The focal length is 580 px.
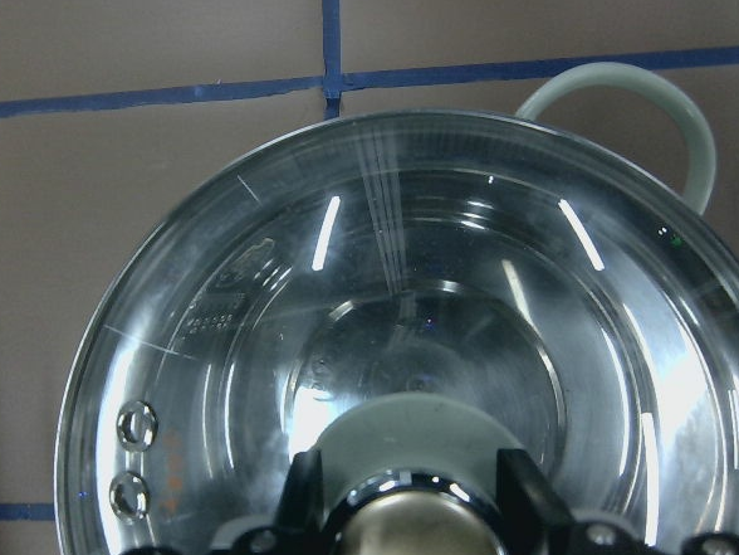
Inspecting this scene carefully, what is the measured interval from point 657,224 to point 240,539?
15.6 centimetres

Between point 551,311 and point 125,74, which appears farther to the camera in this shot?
point 125,74

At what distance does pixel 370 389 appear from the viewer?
27.8 centimetres

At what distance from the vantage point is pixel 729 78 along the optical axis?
1.021 ft

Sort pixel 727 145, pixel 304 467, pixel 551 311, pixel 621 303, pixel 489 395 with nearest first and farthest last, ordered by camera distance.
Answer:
pixel 304 467, pixel 621 303, pixel 551 311, pixel 489 395, pixel 727 145

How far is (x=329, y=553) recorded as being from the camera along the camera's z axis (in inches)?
5.14

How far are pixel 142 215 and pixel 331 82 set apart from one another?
13.3cm

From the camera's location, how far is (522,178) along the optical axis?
198 millimetres

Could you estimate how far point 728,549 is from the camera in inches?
4.03

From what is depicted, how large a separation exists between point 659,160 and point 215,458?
0.881 ft

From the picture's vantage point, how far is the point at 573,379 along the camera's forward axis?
233 mm

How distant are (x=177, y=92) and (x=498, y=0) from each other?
0.189 m

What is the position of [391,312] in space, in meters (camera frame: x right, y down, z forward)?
(0.010, 0.016, 0.265)

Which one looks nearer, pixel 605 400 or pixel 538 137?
pixel 538 137

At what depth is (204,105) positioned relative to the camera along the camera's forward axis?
335 mm

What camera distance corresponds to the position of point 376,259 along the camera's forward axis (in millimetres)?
253

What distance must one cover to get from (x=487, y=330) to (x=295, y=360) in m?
0.089

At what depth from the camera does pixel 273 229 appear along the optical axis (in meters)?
0.216

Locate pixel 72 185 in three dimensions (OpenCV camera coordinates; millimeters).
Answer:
(-174, -54, 341)

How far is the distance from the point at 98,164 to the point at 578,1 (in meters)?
0.287

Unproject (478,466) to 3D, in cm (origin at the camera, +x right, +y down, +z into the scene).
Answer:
(2.8, 4.9, 15.2)

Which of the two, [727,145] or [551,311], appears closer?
[551,311]

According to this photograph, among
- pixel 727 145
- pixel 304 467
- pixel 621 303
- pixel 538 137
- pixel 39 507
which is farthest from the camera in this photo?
pixel 39 507
